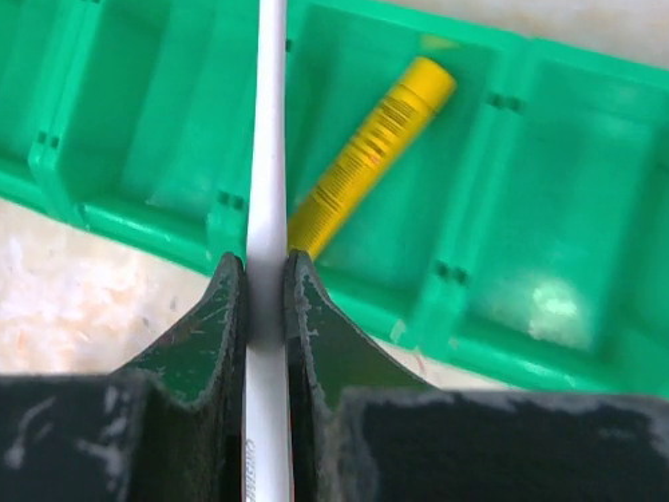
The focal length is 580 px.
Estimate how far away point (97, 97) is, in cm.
35.6
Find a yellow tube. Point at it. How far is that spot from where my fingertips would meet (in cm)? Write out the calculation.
Where the fingertips would meet: at (272, 264), depth ≈ 14.9 cm
Yellow tube: at (415, 99), depth ≈ 34.0 cm
Ahead = object depth − fingertip depth = 34.0 − 14.9 = 19.1 cm
Right of the fingertips ≈ 7.9 cm
Down from the fingertips ≈ -7.0 cm
Distance = √(ahead² + right² + down²) = √(19.1² + 7.9² + (-7.0)²) = 21.8 cm
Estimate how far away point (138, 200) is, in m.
0.41
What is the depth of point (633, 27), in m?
0.34
